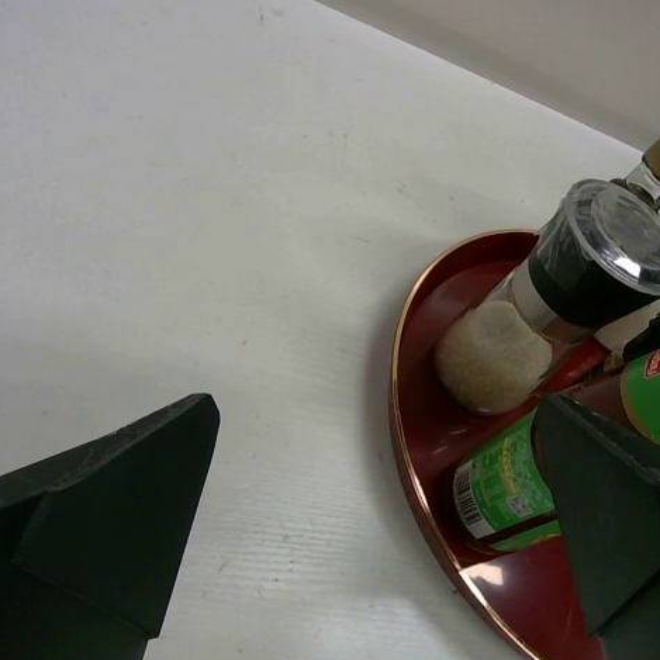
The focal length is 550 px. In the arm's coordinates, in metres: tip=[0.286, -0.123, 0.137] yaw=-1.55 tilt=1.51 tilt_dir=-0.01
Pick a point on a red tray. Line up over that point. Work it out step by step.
Red tray: pixel (522, 591)
Going straight down, the gripper lands at: (262, 533)
Error right in the picture ≈ 0.134 m
Error up in the picture ≈ -0.015 m
Picture right, in the arm's axes = (cos(yaw), sin(yaw)) = (cos(-1.55), sin(-1.55)) = (0.021, -1.000)
Picture up, in the arm's axes = (-sin(yaw), cos(yaw)) = (1.000, 0.021)
Move = error right · picture right + error up · picture up = 0.134 · (0.021, -1.000) + (-0.015) · (1.000, 0.021) = (-0.012, -0.134) m
New position = tip + move = (0.286, -0.123) + (-0.012, -0.134) = (0.274, -0.257) m
Distance to move = √((-0.012)² + (-0.134)²) = 0.135 m
Lined up to begin with (within 0.02 m)? 0.135 ≥ 0.02, so no
